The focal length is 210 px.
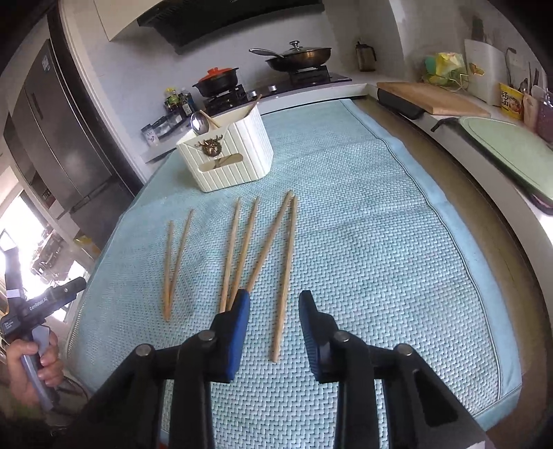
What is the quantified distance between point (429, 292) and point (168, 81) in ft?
5.29

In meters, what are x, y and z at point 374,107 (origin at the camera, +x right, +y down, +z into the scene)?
(0.330, -0.428, 0.534)

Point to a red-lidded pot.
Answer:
(217, 77)

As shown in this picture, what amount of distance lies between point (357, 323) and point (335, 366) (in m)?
0.14

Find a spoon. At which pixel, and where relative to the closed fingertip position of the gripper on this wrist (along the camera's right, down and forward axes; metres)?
(198, 121), offset (-0.173, -0.308, 0.284)

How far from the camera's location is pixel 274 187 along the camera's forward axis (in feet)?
1.22

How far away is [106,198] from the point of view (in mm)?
955

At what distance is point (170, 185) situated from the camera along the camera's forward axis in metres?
0.54

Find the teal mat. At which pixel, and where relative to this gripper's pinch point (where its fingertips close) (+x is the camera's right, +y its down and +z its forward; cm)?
[380,241], offset (12.7, -3.3, 10.3)

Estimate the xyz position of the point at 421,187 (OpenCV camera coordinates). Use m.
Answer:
(0.230, -0.080, 0.265)

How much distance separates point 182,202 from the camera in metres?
0.45

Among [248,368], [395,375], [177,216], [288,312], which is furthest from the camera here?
[177,216]

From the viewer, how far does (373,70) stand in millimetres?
795

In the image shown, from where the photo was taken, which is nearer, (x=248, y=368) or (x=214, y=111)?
(x=248, y=368)

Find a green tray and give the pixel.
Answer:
(508, 148)

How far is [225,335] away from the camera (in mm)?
78

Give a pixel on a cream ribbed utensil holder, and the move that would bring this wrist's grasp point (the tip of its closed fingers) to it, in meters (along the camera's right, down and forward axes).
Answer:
(228, 159), offset (-0.084, -0.186, 0.243)

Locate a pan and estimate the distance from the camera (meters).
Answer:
[297, 57], 0.647 meters

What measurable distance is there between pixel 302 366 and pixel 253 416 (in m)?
0.07

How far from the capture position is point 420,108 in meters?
0.31

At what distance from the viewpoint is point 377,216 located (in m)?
0.26

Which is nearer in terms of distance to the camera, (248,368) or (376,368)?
(376,368)

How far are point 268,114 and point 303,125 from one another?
0.745ft
